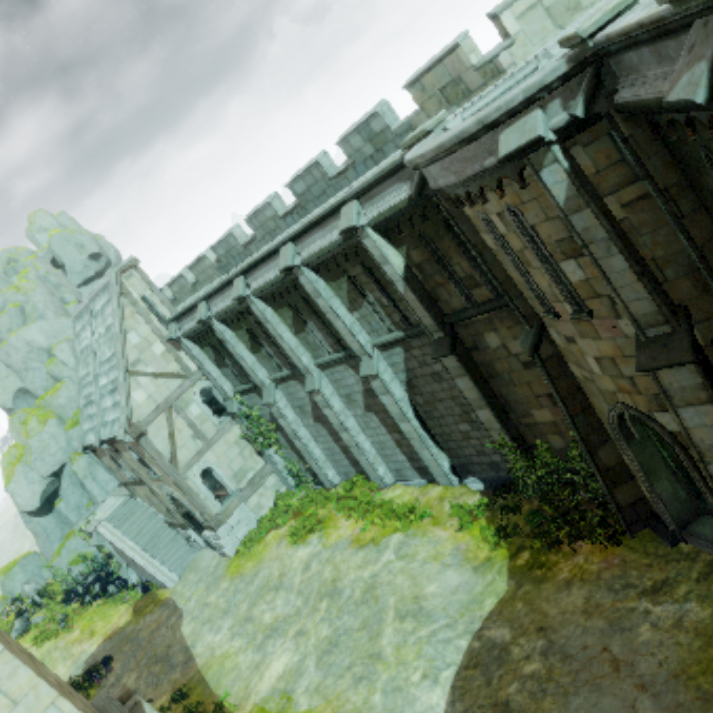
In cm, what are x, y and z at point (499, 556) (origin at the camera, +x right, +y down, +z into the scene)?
(386, 551, 1920)

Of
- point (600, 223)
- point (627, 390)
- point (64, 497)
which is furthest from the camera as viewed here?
point (64, 497)

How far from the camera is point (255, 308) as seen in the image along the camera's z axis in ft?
80.9

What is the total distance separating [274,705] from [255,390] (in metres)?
13.9

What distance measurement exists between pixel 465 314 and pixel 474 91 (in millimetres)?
6076

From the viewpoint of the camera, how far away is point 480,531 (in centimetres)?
2044

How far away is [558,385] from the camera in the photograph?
15752 mm

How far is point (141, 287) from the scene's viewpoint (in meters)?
30.5

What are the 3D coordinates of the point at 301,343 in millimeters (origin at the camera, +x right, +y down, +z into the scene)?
(-2153, -504, 25217)

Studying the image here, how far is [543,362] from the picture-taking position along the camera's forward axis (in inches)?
611

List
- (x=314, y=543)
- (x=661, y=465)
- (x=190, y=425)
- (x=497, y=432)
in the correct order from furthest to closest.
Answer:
(x=190, y=425) > (x=314, y=543) > (x=497, y=432) > (x=661, y=465)

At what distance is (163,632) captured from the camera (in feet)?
94.6

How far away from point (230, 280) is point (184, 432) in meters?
8.92

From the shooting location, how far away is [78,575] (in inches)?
1653

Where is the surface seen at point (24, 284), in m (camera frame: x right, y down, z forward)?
(-22.74, -4.91, 43.86)

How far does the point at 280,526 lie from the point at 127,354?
1026 centimetres

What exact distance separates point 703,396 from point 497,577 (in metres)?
8.78

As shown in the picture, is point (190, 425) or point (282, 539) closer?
point (282, 539)

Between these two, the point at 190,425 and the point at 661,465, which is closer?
the point at 661,465

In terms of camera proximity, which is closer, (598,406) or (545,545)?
(598,406)

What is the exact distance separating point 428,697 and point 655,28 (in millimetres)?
14371

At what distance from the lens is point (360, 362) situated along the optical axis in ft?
75.0

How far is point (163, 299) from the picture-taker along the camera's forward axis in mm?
30947
